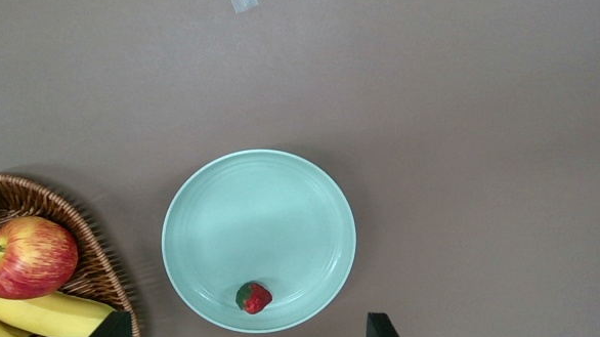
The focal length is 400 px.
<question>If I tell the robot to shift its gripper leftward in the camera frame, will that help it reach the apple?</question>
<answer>yes</answer>
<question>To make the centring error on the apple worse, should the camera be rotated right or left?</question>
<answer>right</answer>
